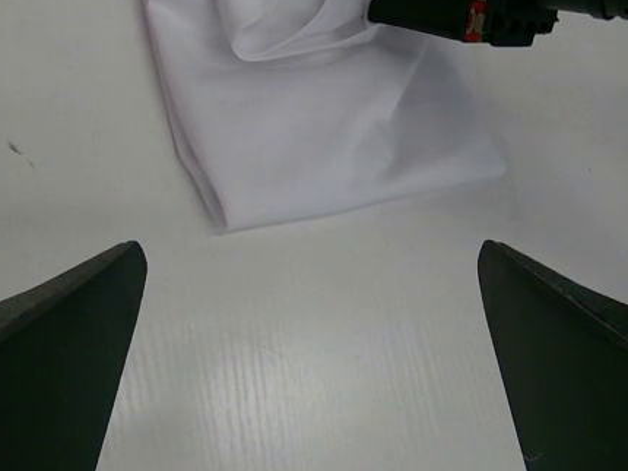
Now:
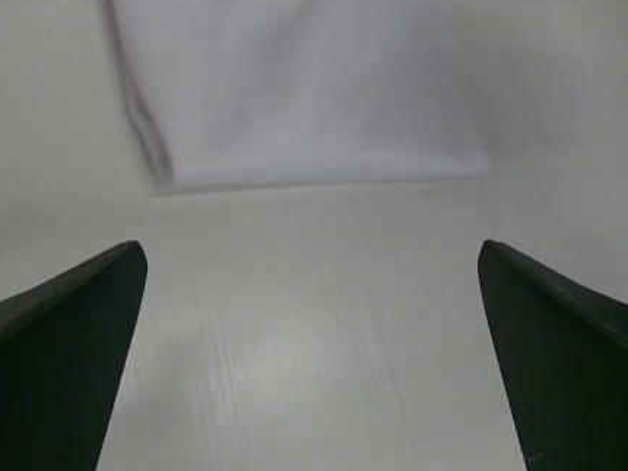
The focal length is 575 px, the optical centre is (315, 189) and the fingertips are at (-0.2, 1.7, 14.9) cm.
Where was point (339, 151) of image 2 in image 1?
[368, 178]
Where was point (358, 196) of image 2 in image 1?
[385, 211]
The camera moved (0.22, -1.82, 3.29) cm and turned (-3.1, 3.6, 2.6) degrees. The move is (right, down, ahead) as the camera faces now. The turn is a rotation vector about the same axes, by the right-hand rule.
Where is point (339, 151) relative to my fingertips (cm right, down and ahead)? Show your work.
Match in image 1: (368, 178)
Lens distortion: small
With the camera's turn undone = (368, 178) rotated by (3.1, -3.6, -2.6) degrees = (331, 145)
Disparity in x = 331 − 339 = -8 px, too small to triangulate
Estimated depth ≈ 30.7 cm
Right of the camera = (x − centre x) × depth / focal length = (339 − 315) × 30.7 / 575 = 1.3 cm
Down from the camera = (y − centre y) × depth / focal length = (151 − 189) × 30.7 / 575 = -2.0 cm
Offset = (right, down, depth) − fingertips = (1.3, -2.0, 30.7) − (-0.2, 1.7, 14.9) = (1.5, -3.7, 15.8) cm
Between the fingers? no
